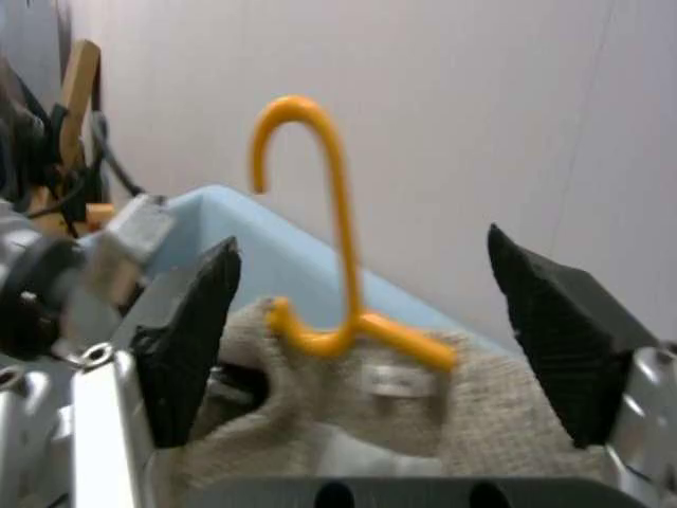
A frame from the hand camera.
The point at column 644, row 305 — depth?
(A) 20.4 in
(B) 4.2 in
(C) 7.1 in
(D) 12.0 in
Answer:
A
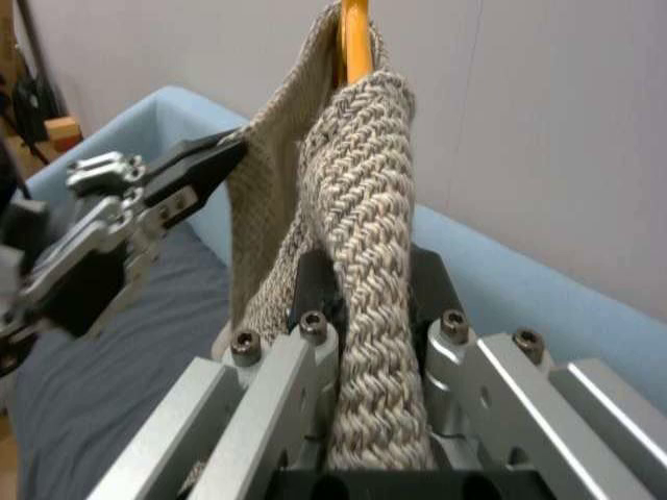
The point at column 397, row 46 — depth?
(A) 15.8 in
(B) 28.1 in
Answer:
B
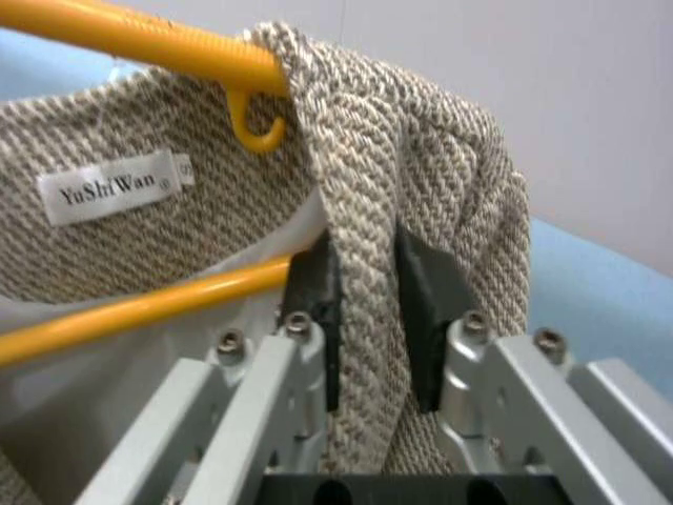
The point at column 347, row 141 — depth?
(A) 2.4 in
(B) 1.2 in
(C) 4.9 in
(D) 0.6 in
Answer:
C
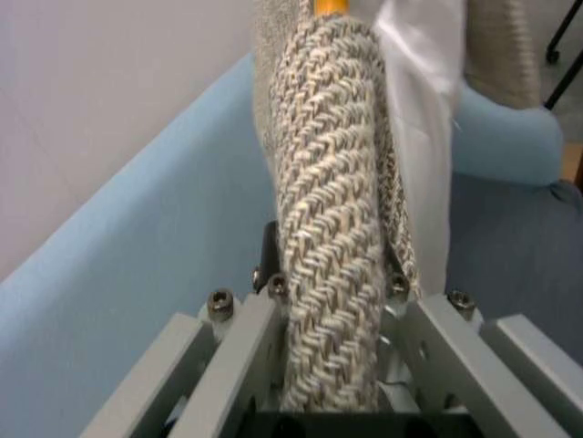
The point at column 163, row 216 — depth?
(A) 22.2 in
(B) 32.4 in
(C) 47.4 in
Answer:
A
